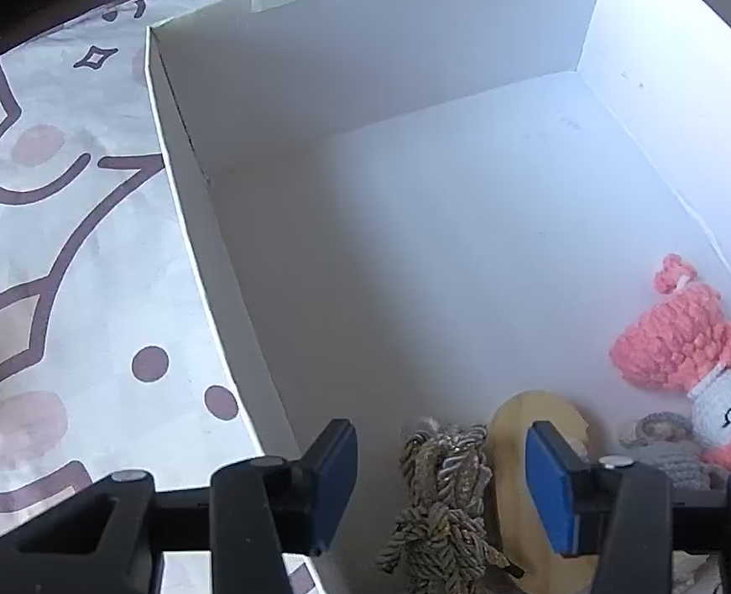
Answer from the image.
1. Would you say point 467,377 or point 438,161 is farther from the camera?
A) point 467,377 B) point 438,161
B
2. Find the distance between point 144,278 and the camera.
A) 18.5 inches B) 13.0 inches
B
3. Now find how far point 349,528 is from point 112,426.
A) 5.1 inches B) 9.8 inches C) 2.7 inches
A
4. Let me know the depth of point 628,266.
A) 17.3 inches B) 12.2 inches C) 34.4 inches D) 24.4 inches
B
